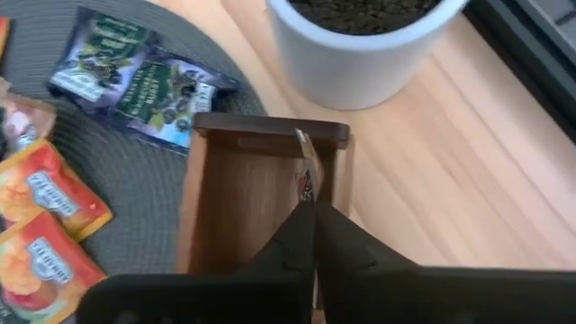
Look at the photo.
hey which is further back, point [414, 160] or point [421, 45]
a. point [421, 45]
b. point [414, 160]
b. point [414, 160]
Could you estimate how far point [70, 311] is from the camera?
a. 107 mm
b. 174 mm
b. 174 mm
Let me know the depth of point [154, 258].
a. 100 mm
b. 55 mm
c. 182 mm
c. 182 mm
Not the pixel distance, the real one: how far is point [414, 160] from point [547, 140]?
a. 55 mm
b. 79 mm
b. 79 mm
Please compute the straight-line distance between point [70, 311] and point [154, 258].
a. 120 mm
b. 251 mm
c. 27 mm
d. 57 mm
d. 57 mm
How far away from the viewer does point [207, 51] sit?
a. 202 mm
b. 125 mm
a. 202 mm
